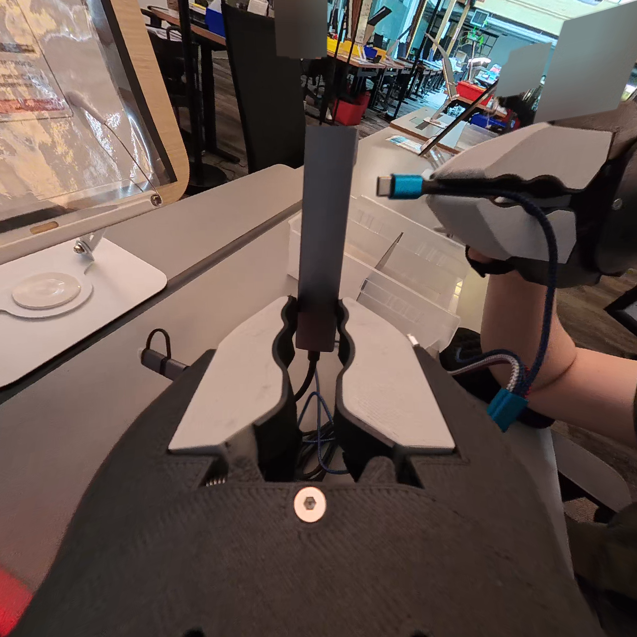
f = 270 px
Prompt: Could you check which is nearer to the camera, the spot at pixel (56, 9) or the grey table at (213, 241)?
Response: The spot at pixel (56, 9)

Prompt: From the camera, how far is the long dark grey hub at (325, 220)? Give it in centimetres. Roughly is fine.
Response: 12 centimetres

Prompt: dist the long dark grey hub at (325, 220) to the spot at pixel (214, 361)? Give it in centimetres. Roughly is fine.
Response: 8 centimetres

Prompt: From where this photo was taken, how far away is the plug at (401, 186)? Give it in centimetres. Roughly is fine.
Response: 11 centimetres

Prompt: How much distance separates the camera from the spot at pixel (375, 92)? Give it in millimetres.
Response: 4693 millimetres

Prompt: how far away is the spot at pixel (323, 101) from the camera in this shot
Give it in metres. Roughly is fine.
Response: 3.44 metres

